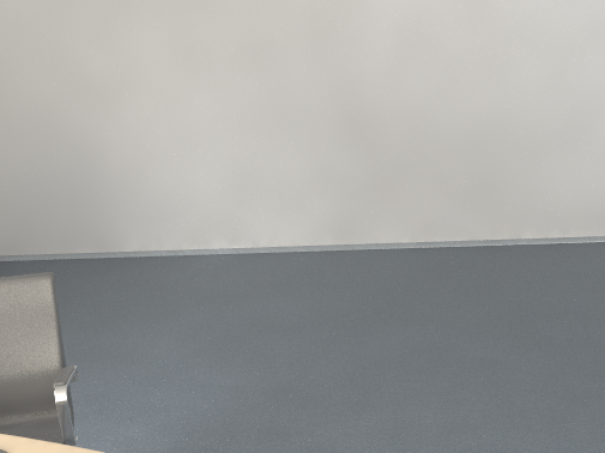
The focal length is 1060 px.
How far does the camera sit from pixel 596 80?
6647mm

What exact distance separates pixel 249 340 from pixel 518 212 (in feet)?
7.07

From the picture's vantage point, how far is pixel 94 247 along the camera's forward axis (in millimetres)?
7458

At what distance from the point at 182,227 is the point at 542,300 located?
8.38 feet

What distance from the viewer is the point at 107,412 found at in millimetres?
5264

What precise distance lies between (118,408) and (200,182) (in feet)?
7.40

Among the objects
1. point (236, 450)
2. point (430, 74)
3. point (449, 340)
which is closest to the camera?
point (236, 450)

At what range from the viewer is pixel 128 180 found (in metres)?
7.27

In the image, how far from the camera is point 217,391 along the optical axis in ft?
17.6

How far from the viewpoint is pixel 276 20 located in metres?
6.79

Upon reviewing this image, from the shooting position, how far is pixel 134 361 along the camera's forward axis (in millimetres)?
5800

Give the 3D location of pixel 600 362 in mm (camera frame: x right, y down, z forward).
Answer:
(1520, 693, 5298)

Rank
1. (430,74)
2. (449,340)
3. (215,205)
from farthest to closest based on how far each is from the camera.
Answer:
(215,205), (430,74), (449,340)

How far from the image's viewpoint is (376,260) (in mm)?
6959

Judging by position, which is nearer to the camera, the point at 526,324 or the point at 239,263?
the point at 526,324

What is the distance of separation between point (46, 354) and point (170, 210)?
324 centimetres

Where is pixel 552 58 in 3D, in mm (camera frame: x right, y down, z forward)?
(1580, -1065, 6638)

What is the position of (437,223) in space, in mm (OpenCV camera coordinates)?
(908, -21, 7087)

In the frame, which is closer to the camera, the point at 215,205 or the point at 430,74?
the point at 430,74

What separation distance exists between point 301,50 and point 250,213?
3.80 feet

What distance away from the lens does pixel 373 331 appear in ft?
19.4

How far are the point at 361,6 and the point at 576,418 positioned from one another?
3.09m

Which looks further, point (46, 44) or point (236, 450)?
point (46, 44)
